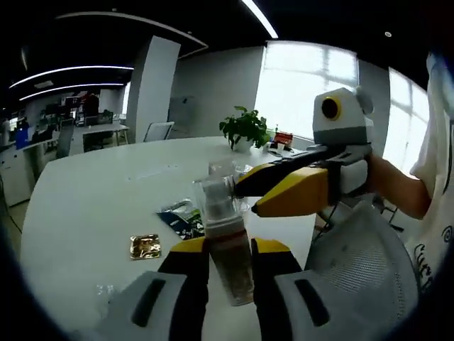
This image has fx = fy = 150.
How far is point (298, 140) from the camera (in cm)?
220.2
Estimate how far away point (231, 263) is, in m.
0.09
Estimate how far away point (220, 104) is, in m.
2.75
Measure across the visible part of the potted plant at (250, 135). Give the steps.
True span ≈ 31.3 cm
Edges: (231, 116), (261, 146)
Span in pixels = sqrt((261 - 231)^2 + (146 - 116)^2) = 42 px
